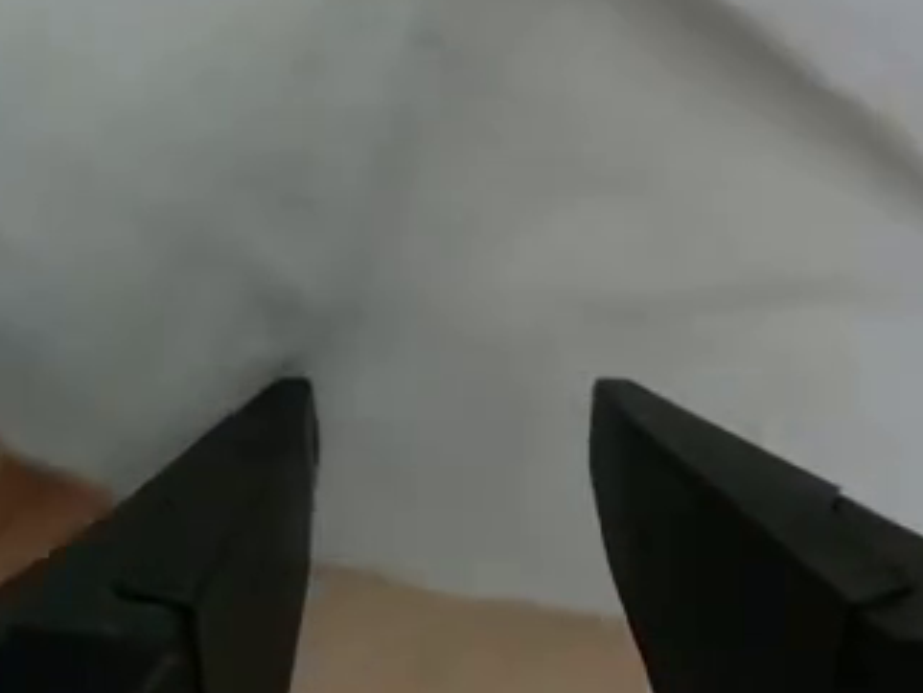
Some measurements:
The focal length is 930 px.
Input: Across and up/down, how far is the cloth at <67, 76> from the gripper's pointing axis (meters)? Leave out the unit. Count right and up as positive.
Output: [-0.045, 0.039]
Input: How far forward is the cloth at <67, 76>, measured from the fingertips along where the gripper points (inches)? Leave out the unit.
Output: 0.3
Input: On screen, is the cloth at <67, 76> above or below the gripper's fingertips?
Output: above
